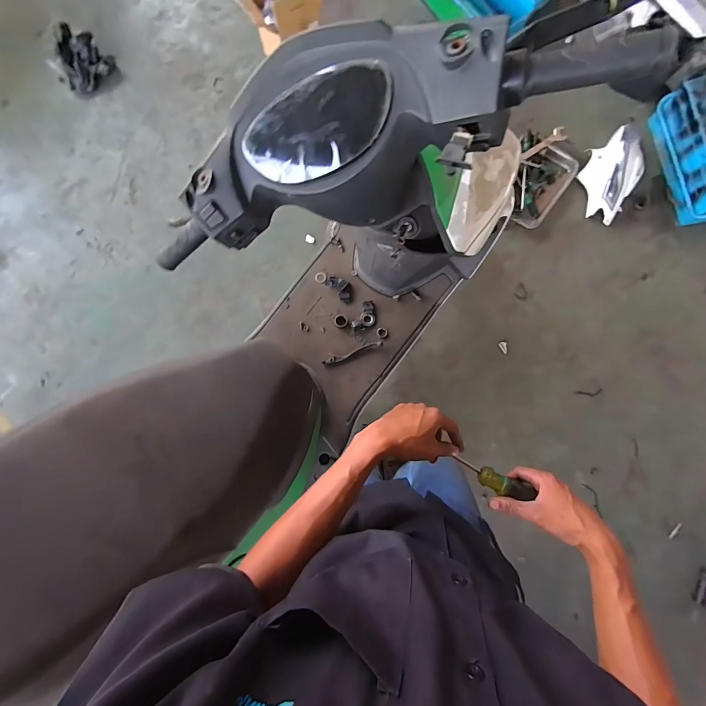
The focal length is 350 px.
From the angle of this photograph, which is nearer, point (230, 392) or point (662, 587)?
point (230, 392)

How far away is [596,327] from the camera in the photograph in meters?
1.519

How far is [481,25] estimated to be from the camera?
32.4 cm

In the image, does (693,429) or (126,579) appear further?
(693,429)

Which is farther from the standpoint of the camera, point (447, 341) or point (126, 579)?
point (447, 341)

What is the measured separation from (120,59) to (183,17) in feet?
1.220

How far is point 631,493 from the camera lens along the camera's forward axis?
4.773 feet

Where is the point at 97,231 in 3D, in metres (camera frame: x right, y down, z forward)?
(-1.133, -0.538, 1.543)

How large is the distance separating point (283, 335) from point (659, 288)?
166.6cm

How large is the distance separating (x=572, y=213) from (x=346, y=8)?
1.536m

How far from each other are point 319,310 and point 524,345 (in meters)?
0.950

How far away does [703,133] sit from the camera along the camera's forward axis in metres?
1.424

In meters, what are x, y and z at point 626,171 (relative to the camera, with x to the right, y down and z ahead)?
(1.149, -0.765, 1.465)

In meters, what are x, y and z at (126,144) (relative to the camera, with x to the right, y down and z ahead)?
(-1.040, -0.958, 1.603)

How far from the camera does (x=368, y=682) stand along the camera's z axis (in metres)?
0.233

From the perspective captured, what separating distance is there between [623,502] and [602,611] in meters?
1.371

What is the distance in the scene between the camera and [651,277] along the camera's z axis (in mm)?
1553

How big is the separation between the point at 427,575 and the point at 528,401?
4.425ft

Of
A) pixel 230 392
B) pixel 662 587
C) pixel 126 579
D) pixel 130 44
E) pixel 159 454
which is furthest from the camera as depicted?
pixel 130 44

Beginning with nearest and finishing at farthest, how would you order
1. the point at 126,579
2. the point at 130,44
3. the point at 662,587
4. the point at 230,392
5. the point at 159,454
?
the point at 126,579, the point at 159,454, the point at 230,392, the point at 662,587, the point at 130,44

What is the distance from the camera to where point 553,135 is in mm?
1565

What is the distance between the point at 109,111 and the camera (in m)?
1.666

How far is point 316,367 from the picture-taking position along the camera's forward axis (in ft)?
3.461
